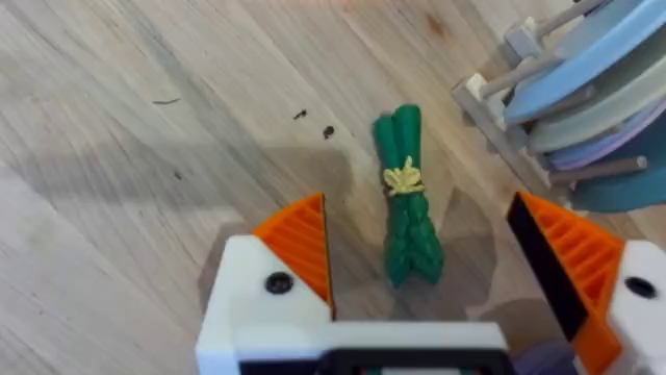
depth of the vegetable seen at (409, 198)
I need it in centimeters. Round it. Just the number.
21
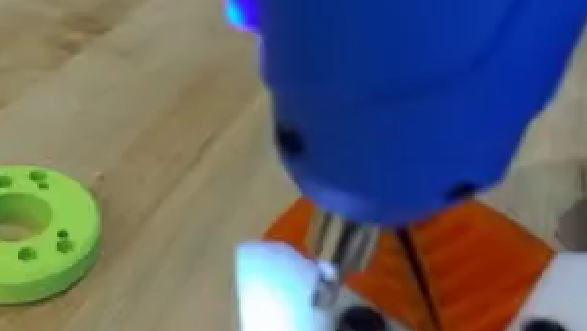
depth of point (65, 169)
I need it in centimeters. Round it. Just the number.
42
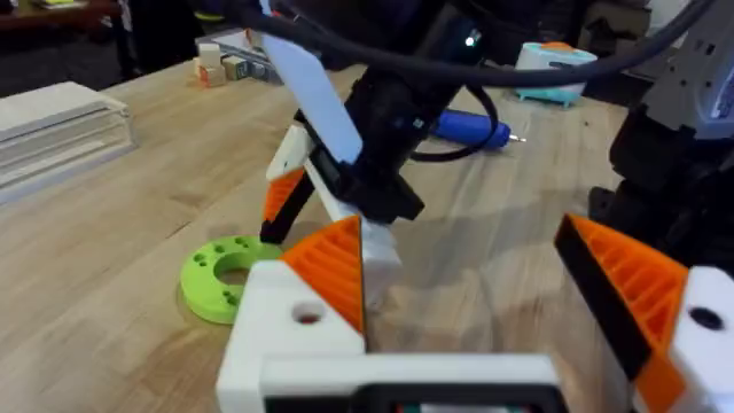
depth of point (485, 163)
I need it in centimeters. Round it. Just the number.
59
